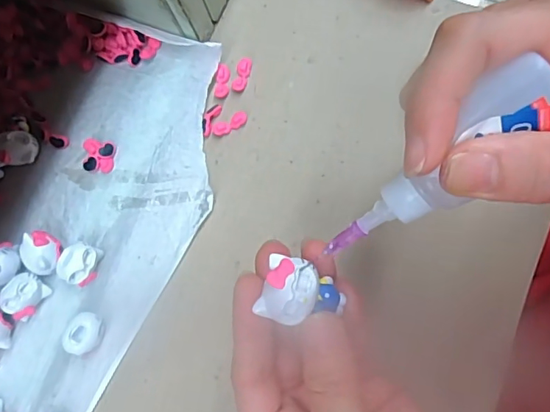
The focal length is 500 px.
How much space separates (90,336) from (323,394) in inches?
6.84

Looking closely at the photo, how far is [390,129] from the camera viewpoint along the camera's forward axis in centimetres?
32.6

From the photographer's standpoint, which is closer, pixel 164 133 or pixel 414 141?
pixel 414 141

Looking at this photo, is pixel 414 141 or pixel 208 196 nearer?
pixel 414 141

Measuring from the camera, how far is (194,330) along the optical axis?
0.310 metres

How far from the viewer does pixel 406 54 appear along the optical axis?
1.113 ft

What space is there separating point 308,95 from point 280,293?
18.7 centimetres

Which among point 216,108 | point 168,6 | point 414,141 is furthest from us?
point 216,108

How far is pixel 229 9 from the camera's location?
0.364 meters

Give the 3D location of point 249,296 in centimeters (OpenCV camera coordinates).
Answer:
(-1.0, 3.6, 20.0)

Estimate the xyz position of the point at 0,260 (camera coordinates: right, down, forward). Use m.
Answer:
(-0.161, 0.032, 0.295)

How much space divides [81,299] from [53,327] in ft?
0.075

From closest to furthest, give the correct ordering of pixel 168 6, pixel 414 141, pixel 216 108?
pixel 414 141, pixel 168 6, pixel 216 108

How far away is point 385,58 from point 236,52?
0.103 m

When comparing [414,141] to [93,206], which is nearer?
[414,141]

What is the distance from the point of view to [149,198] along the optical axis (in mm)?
330

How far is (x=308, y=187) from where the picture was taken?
0.327 meters

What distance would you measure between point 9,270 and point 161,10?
0.183m

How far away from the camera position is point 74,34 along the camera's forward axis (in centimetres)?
34.3

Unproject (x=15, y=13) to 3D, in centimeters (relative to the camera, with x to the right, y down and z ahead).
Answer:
(-17.8, -13.2, 34.6)

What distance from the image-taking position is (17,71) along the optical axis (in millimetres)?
342

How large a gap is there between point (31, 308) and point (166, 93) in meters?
0.159

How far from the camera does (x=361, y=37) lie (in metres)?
0.348
